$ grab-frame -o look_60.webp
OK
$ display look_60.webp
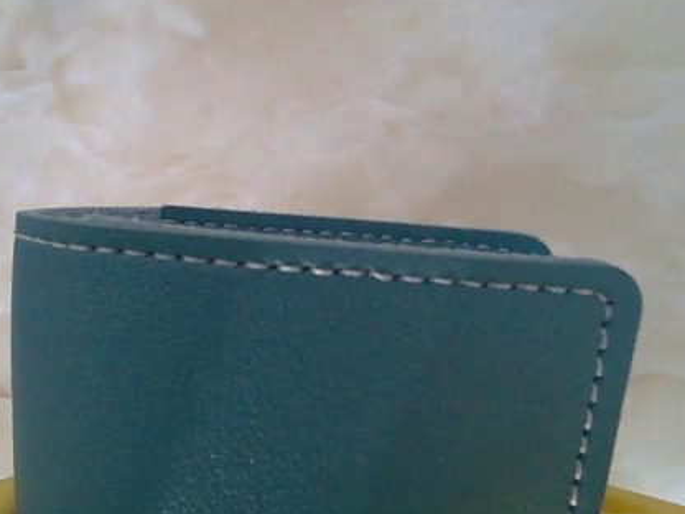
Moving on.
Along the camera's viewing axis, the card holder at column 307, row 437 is 2.3 inches out.
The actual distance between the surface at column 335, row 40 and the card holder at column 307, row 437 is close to 5.1 inches.
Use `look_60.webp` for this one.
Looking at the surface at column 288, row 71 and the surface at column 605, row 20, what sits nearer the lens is the surface at column 605, row 20.
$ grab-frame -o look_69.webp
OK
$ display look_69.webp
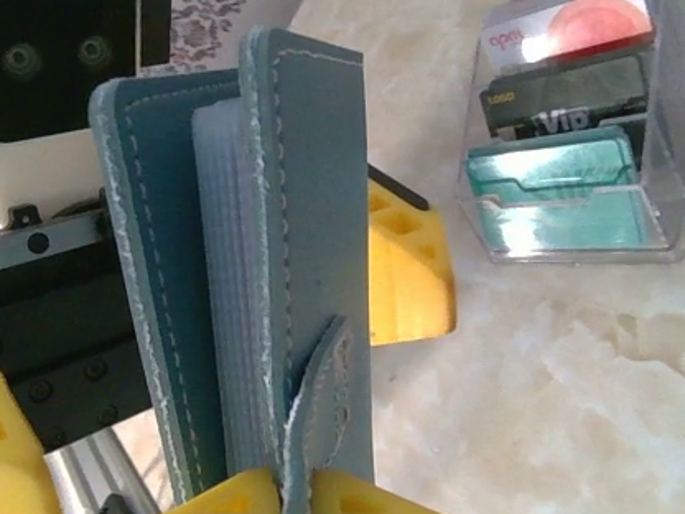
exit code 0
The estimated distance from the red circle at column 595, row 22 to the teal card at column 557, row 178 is 3.0 inches.
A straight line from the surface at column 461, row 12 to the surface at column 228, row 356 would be 18.3 inches long.
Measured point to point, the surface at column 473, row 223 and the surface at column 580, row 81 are 3.7 inches apart.
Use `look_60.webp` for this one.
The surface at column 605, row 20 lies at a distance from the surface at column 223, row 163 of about 3.9 inches.
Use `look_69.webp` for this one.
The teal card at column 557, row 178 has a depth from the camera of 13.0 inches.
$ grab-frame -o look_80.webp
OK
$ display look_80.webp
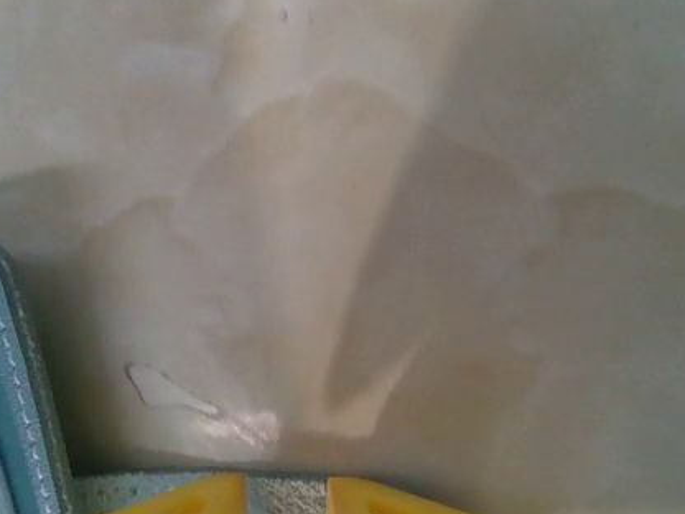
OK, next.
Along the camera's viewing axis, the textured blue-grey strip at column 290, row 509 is 3.8 inches out.
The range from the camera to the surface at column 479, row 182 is 3.1 inches.
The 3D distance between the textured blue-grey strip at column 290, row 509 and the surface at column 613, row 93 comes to 2.8 inches.
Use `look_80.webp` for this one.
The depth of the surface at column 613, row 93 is 2.8 inches.
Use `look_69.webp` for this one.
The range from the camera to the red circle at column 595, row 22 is 12.5 inches.
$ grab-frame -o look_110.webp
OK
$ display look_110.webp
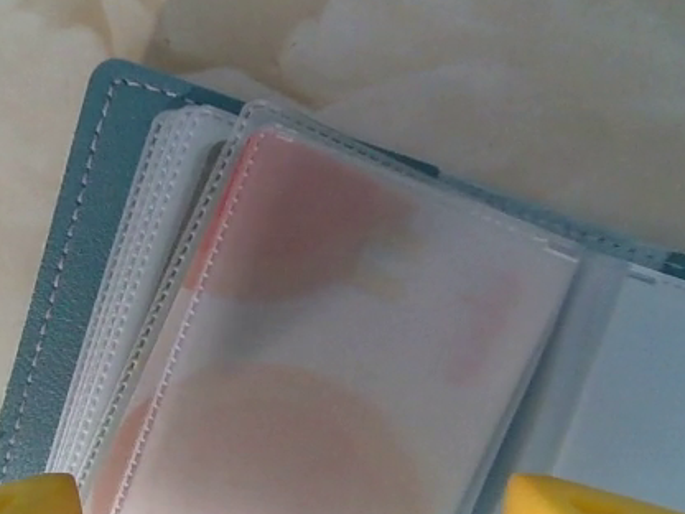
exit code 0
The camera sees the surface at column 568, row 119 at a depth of 4.6 inches.
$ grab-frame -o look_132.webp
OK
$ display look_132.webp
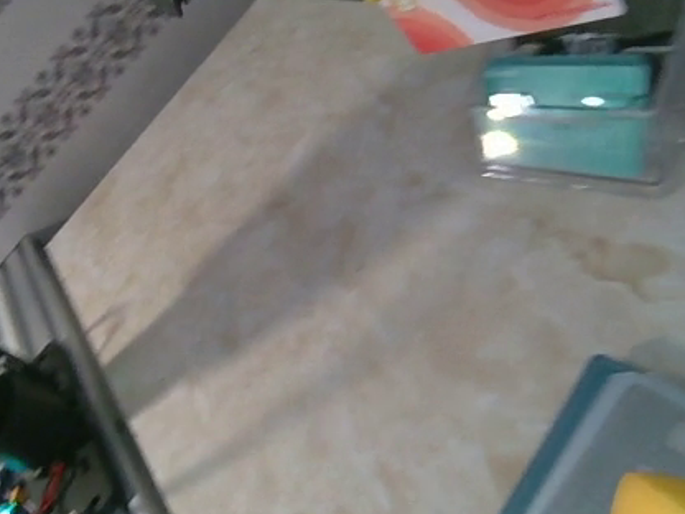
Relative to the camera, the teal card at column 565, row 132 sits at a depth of 13.7 inches.
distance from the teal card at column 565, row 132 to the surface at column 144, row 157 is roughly 17.7 inches
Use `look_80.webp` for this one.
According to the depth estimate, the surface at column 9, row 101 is 3.9 inches from the camera.
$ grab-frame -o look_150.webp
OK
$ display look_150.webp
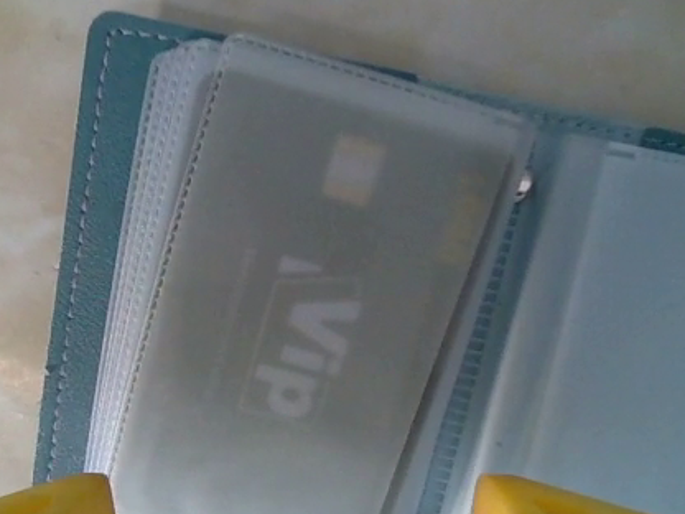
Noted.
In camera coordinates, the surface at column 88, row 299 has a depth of 4.6 inches.
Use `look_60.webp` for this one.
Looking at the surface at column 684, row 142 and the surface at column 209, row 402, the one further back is the surface at column 684, row 142.
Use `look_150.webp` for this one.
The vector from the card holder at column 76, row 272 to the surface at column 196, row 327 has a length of 1.0 inches.
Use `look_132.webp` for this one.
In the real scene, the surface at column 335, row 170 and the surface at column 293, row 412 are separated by 7.2 inches, point to point.
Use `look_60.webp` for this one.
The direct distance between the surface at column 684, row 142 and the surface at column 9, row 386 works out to 8.3 inches.
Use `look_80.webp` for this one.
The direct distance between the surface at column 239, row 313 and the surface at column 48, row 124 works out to 1.7 inches.
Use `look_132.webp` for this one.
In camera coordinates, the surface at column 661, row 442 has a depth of 10.5 inches.
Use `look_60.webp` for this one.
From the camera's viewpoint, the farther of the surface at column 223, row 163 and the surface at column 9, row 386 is the surface at column 9, row 386.
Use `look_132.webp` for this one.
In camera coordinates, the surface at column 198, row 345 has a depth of 18.3 inches.
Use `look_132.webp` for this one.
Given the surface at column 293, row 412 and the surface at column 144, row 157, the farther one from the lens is the surface at column 144, row 157.
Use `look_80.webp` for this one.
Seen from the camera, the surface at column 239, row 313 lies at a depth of 3.7 inches.
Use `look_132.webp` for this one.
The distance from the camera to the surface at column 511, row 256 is 14.2 inches.
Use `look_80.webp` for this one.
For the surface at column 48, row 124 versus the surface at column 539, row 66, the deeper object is the surface at column 48, row 124.
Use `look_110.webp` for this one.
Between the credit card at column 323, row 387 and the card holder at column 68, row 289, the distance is 1.8 inches.
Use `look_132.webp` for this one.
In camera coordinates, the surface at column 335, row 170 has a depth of 18.9 inches.
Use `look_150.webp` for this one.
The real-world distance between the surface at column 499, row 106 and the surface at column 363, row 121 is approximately 1.1 inches.
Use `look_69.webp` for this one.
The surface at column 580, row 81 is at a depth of 12.7 inches.
